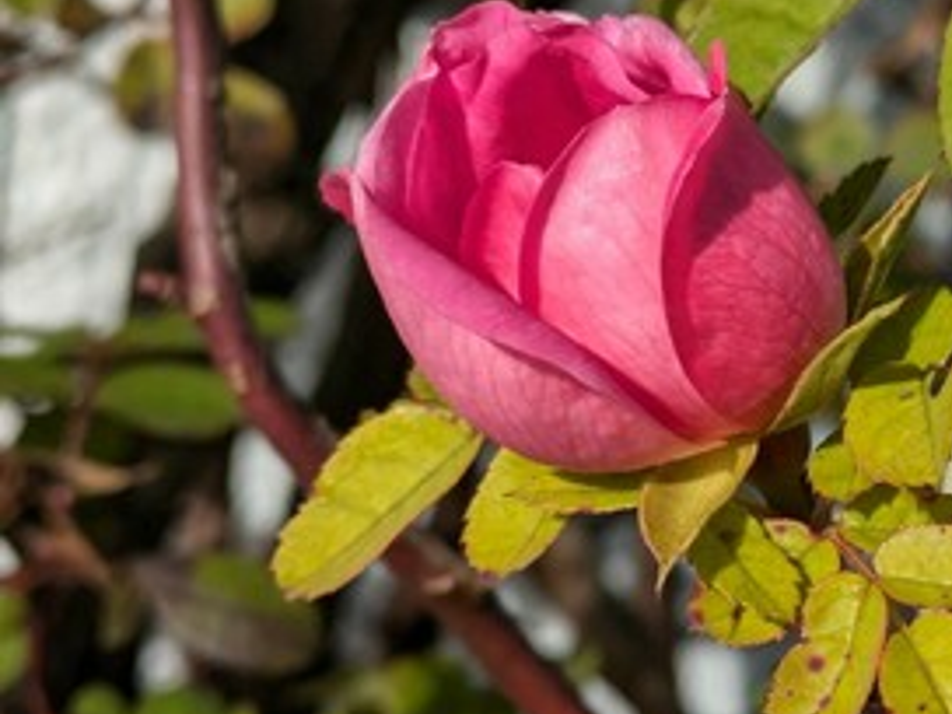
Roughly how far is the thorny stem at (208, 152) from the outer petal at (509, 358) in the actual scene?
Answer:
approx 14.8 centimeters
